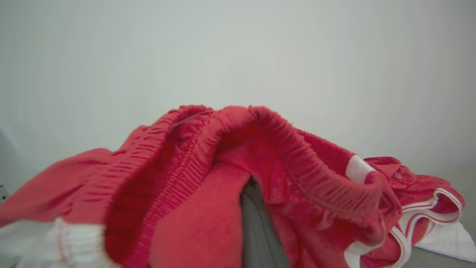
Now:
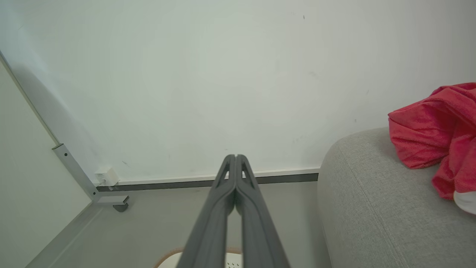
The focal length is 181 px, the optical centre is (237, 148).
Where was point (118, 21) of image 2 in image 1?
[83, 68]
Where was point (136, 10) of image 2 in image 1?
[103, 60]
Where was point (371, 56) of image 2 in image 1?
[317, 118]
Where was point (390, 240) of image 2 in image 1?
out of view
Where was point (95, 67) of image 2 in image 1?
[53, 107]
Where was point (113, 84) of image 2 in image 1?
[70, 125]
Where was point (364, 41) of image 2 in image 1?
[310, 106]
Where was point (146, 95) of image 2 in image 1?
[105, 139]
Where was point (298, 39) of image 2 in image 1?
[254, 100]
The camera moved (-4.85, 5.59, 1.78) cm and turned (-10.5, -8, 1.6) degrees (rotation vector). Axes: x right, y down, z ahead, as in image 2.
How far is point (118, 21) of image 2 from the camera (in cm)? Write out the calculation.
In image 1: (83, 68)
Lens distortion: too large to triangulate
Estimated depth: about 57.8 cm
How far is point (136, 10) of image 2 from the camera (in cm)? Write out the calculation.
In image 1: (103, 60)
Lens distortion: too large to triangulate
Estimated depth: about 55.2 cm
